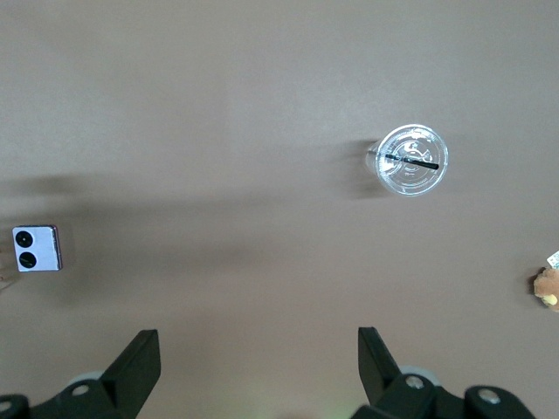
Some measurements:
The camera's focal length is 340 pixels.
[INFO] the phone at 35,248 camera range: 62 cm
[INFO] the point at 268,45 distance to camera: 56 cm
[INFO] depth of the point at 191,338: 66 cm
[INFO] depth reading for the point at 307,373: 67 cm
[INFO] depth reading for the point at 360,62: 56 cm
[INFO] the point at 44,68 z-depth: 58 cm
